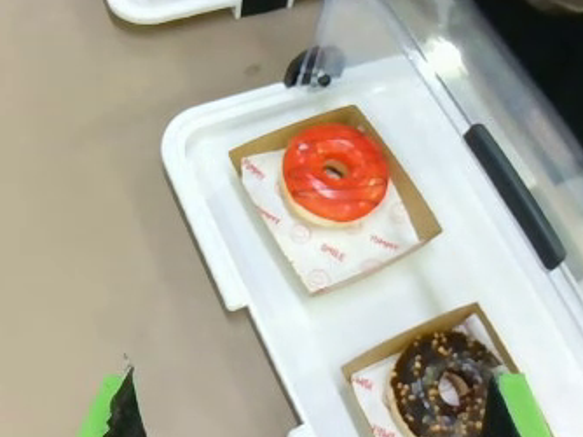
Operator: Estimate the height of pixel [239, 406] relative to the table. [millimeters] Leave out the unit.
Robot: 0
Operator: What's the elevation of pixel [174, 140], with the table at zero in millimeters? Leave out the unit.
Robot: 28
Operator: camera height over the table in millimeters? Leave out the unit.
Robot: 471
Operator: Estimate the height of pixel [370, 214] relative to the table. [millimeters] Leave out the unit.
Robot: 22
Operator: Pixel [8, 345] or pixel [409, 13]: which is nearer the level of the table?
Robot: pixel [8, 345]
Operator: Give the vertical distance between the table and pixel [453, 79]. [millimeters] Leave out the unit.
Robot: 181
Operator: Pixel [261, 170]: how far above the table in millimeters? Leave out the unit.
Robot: 18
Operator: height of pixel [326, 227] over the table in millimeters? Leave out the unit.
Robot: 16
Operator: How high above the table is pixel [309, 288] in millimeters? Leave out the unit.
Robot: 21
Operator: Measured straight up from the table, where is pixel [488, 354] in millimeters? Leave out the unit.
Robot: 37
